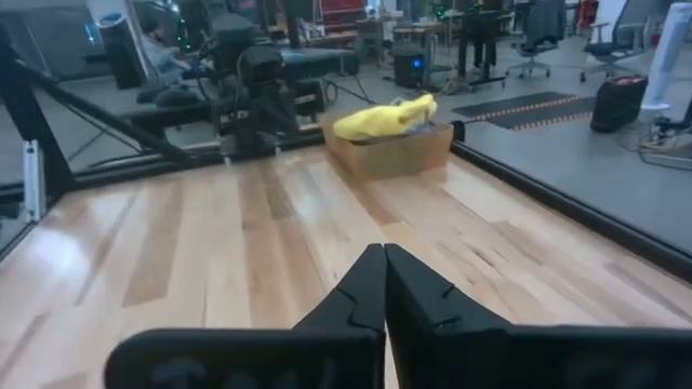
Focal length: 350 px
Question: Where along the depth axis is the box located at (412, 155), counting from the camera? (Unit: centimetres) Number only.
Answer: 59.0

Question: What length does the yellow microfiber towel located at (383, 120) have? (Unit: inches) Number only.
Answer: 6.9

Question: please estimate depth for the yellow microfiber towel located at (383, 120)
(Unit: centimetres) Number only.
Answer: 56.1

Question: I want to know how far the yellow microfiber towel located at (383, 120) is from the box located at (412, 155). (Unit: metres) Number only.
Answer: 0.079

